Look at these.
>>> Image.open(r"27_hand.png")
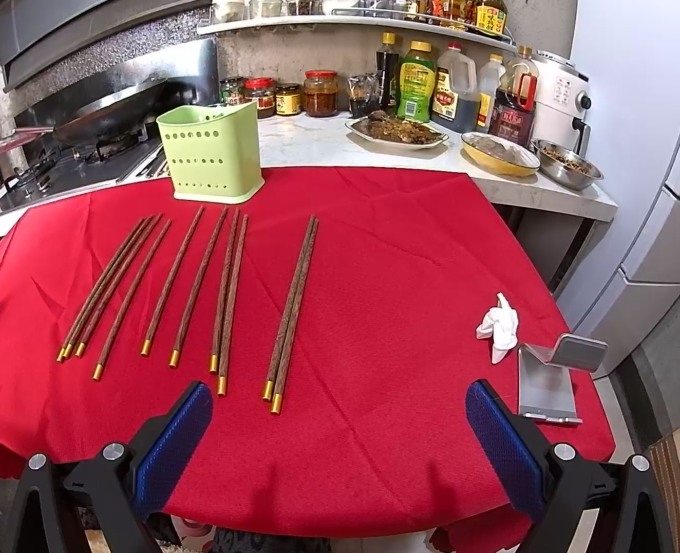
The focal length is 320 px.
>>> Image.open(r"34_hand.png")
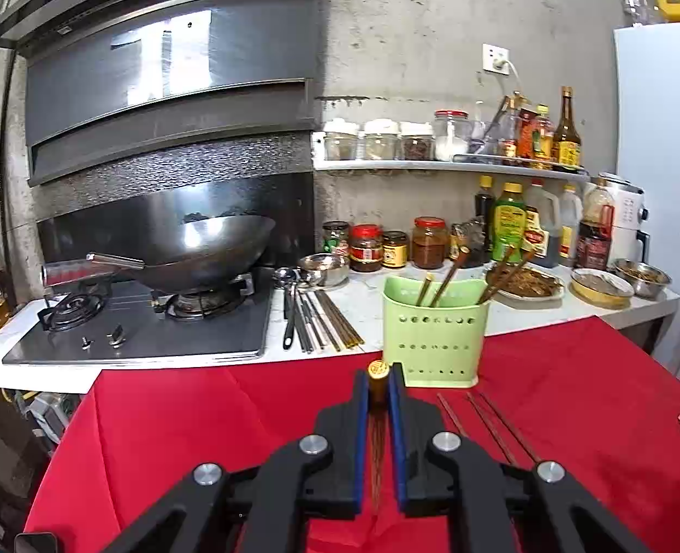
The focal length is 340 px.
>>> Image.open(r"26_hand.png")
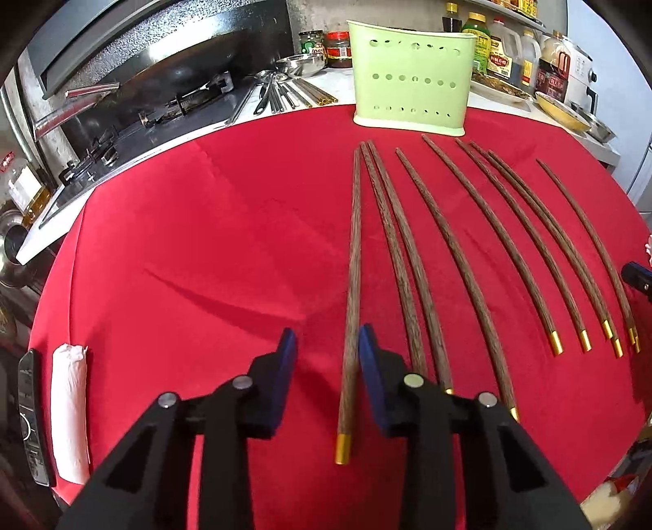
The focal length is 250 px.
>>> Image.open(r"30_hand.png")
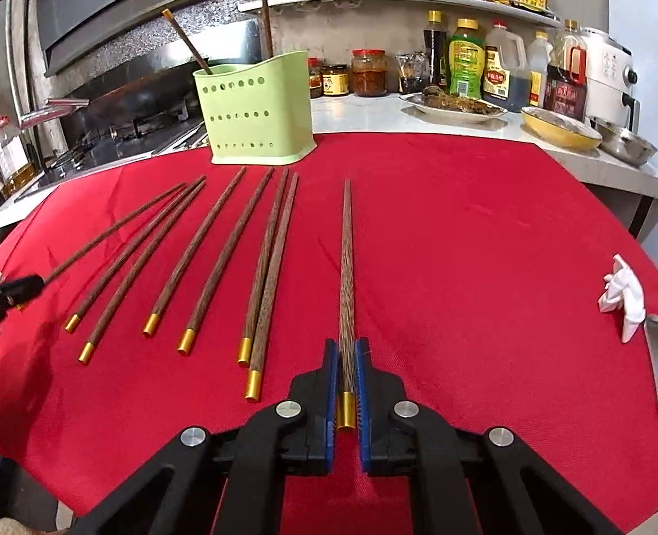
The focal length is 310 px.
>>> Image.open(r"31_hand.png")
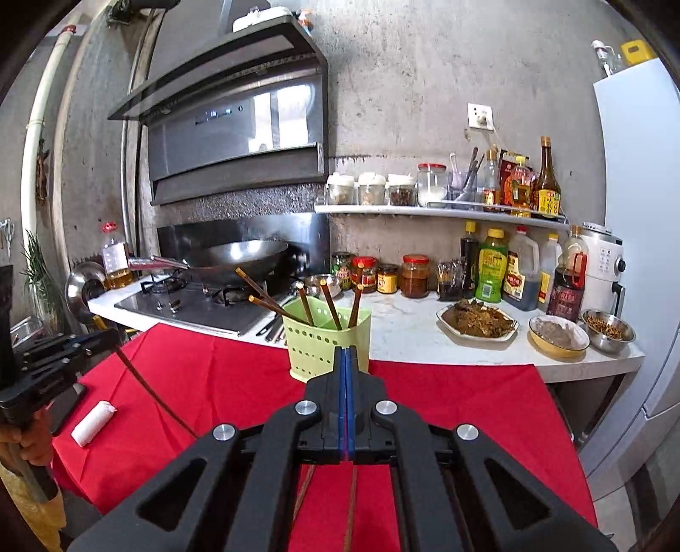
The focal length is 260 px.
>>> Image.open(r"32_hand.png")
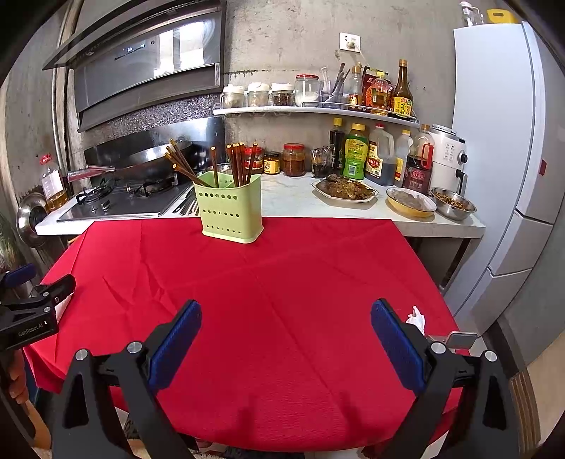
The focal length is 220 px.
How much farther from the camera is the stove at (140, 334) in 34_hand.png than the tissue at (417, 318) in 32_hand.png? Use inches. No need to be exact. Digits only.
12

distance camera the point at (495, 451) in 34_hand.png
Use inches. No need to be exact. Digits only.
13

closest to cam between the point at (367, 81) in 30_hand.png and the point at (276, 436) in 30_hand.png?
point at (276, 436) in 30_hand.png

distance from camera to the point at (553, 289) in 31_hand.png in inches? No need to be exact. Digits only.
23

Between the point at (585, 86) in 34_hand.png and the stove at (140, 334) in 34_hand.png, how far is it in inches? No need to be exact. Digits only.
58

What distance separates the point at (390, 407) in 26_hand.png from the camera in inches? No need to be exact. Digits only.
3

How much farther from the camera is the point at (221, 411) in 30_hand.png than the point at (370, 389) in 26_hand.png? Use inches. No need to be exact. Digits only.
2

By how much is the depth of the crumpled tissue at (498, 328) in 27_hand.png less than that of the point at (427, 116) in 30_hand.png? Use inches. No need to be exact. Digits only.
11

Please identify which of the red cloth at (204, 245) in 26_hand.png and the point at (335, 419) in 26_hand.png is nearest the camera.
point at (335, 419) in 26_hand.png

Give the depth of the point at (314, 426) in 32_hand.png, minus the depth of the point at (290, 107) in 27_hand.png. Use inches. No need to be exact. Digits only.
-23

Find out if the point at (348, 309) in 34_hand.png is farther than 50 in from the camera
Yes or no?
No.

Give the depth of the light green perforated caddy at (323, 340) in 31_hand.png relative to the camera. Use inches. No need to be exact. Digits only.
16

